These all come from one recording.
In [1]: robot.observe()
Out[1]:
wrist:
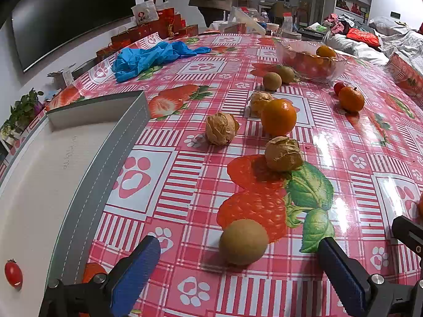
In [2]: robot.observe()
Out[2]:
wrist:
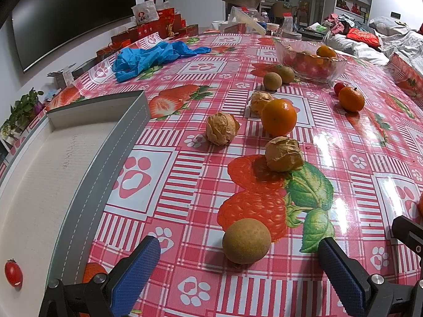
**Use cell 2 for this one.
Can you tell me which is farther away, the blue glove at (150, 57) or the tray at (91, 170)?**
The blue glove.

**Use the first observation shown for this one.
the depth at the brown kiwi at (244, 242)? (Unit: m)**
Approximately 0.095 m.

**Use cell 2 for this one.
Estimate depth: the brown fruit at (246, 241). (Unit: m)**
Approximately 0.096 m.

